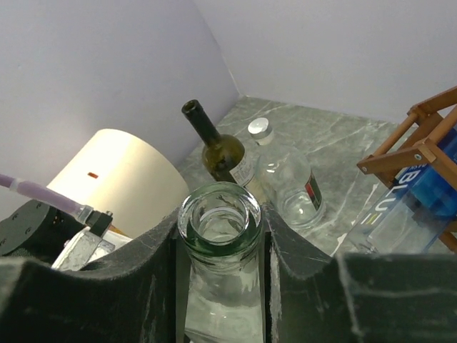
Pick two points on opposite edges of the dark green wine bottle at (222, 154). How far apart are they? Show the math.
Actual size ≈ 16.9 cm
Opposite edges: (186, 103), (245, 186)
Size in pixels = √((245 − 186)² + (186 − 103)²) = 102 px
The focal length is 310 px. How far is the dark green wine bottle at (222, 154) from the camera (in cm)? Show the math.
Distance from the camera = focal length × actual size ÷ size in pixels = 310 × 16.9 ÷ 102 = 51.4 cm
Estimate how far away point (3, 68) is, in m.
0.58
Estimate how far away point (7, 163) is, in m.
0.62
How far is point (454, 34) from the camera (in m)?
0.46
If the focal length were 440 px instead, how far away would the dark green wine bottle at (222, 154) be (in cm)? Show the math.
Distance from the camera = focal length × actual size ÷ size in pixels = 440 × 16.9 ÷ 102 = 72.9 cm
